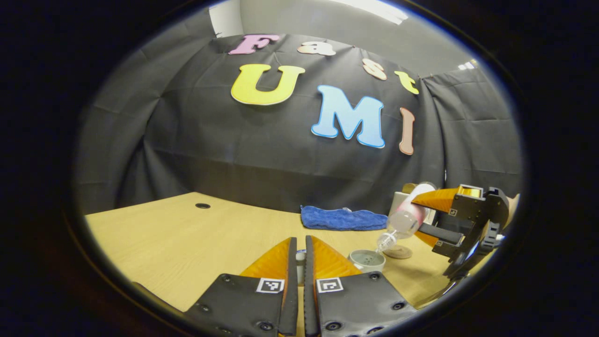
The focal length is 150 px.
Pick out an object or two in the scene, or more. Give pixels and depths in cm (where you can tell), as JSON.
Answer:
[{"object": "teapot", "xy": [368, 260]}, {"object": "wooden table", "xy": [178, 244]}, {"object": "tilted bottle", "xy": [403, 221]}, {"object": "folded blue cloth", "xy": [342, 218], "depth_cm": 55.6}, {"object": "coaster", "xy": [398, 252], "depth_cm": 27.5}]

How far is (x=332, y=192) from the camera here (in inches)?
26.09

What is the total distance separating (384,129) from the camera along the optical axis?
68.3 centimetres

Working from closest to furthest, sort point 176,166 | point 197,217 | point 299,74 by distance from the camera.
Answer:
point 197,217 → point 176,166 → point 299,74

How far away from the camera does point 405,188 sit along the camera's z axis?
0.570 meters

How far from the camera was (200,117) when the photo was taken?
0.564 m

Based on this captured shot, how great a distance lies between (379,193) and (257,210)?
1.942 ft

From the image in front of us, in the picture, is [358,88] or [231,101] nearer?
[231,101]

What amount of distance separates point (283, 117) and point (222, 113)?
29.5 cm

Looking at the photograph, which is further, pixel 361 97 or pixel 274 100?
pixel 361 97

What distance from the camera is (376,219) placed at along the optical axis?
54.5cm

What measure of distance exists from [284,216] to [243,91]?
0.673 m

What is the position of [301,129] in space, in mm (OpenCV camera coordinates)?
(16, -225, 650)

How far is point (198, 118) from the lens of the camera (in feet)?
1.841

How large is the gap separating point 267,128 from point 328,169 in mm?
345

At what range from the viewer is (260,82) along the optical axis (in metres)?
0.609

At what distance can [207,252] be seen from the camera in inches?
8.43

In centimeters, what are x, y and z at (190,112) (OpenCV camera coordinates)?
(-54.8, -35.3, 55.2)
